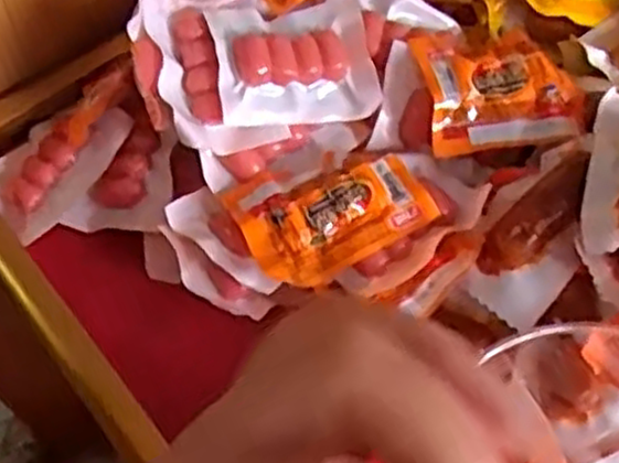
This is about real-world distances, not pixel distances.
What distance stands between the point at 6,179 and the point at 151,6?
139mm

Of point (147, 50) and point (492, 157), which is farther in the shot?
point (492, 157)

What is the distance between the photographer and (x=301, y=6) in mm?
461

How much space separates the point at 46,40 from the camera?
1.600ft

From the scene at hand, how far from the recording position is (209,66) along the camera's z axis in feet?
1.41

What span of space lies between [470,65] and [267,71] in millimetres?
110

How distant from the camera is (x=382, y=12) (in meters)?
0.47

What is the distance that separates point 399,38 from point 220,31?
0.10 metres

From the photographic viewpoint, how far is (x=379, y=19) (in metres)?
0.47

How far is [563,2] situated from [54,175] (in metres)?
0.30

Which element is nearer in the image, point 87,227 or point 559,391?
point 559,391

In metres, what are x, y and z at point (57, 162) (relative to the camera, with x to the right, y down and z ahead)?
(-0.144, -0.039, 0.470)

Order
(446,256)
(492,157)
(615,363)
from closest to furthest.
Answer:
(615,363) → (446,256) → (492,157)

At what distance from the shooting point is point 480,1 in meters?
0.50

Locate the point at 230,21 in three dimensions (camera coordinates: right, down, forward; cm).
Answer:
(-4.2, -11.2, 43.9)

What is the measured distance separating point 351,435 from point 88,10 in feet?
1.37

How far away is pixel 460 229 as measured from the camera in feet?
1.39

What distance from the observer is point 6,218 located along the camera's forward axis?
0.47 meters

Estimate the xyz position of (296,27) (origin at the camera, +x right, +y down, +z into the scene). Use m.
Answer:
(-0.007, -0.113, 0.456)

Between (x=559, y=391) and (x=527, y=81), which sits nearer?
(x=559, y=391)

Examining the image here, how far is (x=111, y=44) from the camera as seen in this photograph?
50.2cm

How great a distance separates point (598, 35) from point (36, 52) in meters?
0.33

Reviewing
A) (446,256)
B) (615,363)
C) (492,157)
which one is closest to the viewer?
(615,363)
